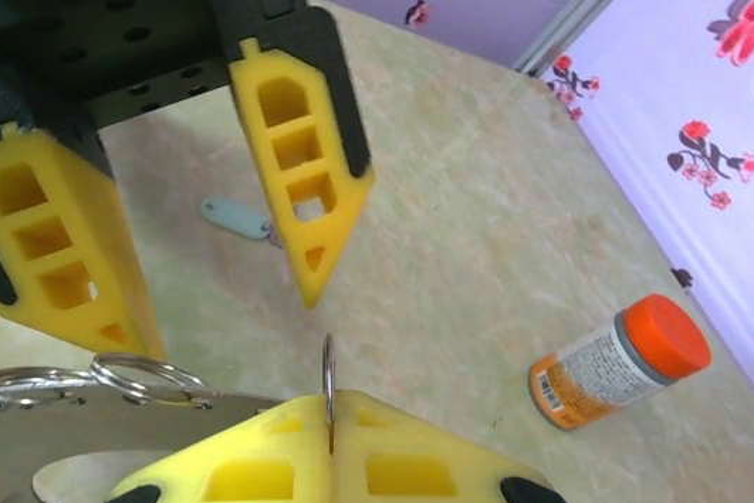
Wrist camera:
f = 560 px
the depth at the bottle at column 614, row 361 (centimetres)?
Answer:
The depth is 35.0 cm.
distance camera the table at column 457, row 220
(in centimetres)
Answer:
It's 49.8 cm away.
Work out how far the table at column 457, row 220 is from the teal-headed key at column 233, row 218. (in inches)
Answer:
I'd say 8.7 in.
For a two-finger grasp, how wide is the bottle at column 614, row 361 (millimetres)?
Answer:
48 mm
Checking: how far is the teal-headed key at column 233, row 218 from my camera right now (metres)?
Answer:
The teal-headed key at column 233, row 218 sits about 0.375 m away.
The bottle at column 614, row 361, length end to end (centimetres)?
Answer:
Around 11.7 cm long.
